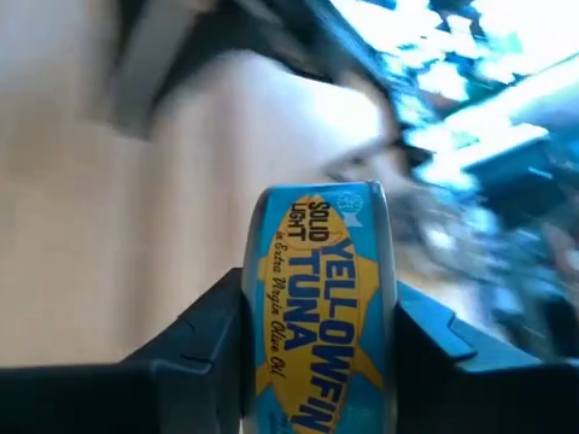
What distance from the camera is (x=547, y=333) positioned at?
8.476 ft

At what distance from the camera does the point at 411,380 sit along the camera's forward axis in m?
0.074

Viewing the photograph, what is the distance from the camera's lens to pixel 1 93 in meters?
0.173

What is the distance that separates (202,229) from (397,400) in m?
0.181

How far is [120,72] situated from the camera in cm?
15.8

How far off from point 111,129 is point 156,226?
5.9cm

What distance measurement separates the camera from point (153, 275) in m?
0.204

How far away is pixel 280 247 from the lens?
3.35 inches

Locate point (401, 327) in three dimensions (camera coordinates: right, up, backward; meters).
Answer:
(0.022, -0.022, -0.077)

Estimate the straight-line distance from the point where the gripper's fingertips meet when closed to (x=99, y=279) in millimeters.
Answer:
120

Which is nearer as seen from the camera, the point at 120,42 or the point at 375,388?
the point at 375,388

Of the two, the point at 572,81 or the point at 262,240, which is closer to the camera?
the point at 262,240

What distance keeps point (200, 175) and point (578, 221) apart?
315.9 centimetres

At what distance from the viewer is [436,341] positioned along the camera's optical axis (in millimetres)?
66

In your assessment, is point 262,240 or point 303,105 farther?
point 303,105

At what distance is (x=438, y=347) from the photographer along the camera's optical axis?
65 millimetres

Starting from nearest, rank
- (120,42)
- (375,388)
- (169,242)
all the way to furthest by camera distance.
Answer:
(375,388), (120,42), (169,242)

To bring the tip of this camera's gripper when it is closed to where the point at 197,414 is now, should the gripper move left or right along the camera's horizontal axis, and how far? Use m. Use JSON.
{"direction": "left", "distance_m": 0.018}

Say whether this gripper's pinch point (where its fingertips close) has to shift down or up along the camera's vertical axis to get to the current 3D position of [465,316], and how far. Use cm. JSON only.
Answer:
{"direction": "down", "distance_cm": 9.0}

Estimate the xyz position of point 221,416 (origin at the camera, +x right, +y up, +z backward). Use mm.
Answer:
(-11, -33, -64)

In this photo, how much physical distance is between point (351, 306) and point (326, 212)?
22mm

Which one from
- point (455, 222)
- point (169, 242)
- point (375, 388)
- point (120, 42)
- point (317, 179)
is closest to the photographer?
point (375, 388)

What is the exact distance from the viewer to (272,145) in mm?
335

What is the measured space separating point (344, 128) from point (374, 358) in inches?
16.39

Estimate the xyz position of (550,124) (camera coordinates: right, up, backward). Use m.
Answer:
(1.710, 0.606, -2.622)

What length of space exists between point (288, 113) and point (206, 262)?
19.6 cm

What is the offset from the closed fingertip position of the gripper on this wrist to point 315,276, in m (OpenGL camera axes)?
(-0.001, 0.006, 0.029)
